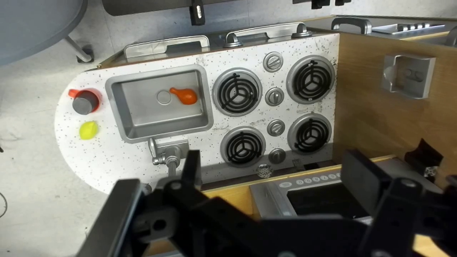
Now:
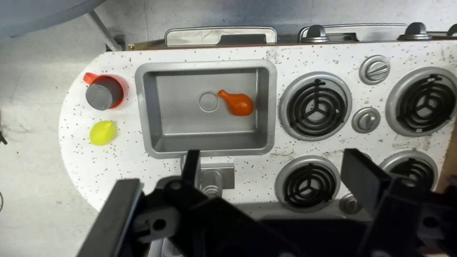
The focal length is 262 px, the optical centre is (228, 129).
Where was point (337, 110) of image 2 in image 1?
[251, 93]
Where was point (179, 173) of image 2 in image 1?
[150, 152]
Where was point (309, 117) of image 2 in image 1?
[234, 100]
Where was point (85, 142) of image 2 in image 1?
[76, 139]
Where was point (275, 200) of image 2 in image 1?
[222, 161]
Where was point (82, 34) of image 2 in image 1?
[53, 48]
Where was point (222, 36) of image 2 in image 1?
[167, 46]
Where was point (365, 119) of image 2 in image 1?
[272, 96]
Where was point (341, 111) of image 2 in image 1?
[254, 93]
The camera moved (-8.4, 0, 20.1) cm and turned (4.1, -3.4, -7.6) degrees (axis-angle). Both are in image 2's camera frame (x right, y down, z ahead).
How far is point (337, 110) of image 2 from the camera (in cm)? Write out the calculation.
Same point in image 1: (251, 93)
Lens distortion: small
With the camera's turn undone = (251, 93) rotated by (-4.1, 3.4, 7.6) degrees = (270, 116)
Disparity in x = 270 - 337 = -67 px
Pixels from centre = 270 - 228 = 42 px
Depth = (focal length × move right - pixels from centre × move ahead) / disparity = (262 × (-8.4) - 42 × 20.1) / (-67) = (-2200.8 - 844.2) / (-67) = -3045 / (-67) = 45.4 cm
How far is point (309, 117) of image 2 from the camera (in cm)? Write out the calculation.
Same point in image 1: (234, 100)
Lens distortion: small
With the camera's turn undone = (234, 100) rotated by (-4.1, 3.4, 7.6) degrees = (252, 121)
Disparity in x = 252 - 309 = -57 px
Pixels from centre = 252 - 228 = 24 px
Depth = (focal length × move right - pixels from centre × move ahead) / disparity = (262 × (-8.4) - 24 × 20.1) / (-57) = (-2200.8 - 482.4) / (-57) = -2683.2 / (-57) = 47.1 cm
